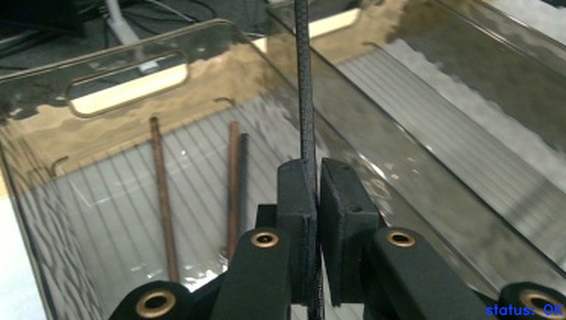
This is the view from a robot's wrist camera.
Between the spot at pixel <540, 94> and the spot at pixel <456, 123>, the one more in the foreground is the spot at pixel <540, 94>.
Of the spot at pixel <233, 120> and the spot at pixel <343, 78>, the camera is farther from the spot at pixel <233, 120>.
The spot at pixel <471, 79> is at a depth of 30.7 cm.
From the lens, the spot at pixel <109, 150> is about 24.6 cm away.
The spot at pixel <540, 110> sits 27.0 cm from the camera.
